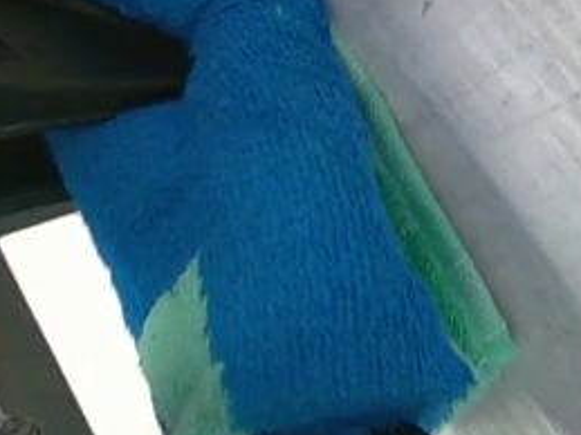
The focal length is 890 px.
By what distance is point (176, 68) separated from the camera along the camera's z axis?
0.163 m

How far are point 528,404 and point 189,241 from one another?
0.222 ft

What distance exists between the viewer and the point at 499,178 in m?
0.151

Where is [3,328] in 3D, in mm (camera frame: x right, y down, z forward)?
(-146, 56, 434)

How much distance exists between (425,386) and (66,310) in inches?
9.68

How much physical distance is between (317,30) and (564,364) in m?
0.072

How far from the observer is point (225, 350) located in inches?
5.00

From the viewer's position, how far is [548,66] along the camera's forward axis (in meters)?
0.138

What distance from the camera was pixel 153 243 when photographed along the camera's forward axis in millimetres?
148

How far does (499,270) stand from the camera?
0.513 feet

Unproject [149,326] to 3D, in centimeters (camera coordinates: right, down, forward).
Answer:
(-2.4, 1.8, 14.7)

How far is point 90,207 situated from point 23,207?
14mm

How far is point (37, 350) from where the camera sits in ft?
1.316

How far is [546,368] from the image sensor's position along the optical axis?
154 mm

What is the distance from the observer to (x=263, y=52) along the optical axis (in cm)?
15.4

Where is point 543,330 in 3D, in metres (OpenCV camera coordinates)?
(0.042, 0.019, 0.152)

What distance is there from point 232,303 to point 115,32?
0.063 metres
